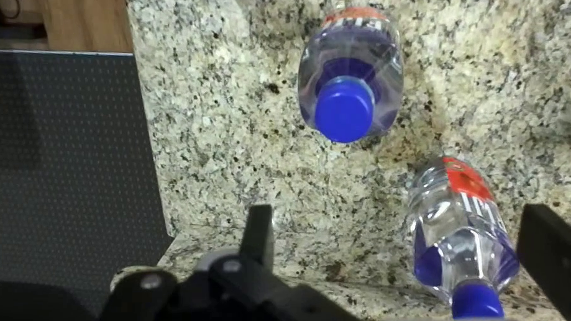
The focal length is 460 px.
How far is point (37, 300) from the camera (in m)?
1.862
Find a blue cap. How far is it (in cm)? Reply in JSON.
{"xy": [345, 107], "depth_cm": 22.6}
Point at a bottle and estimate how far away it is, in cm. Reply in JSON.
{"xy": [351, 61], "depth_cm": 24.4}
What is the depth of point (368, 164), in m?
0.440
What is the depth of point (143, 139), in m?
1.440
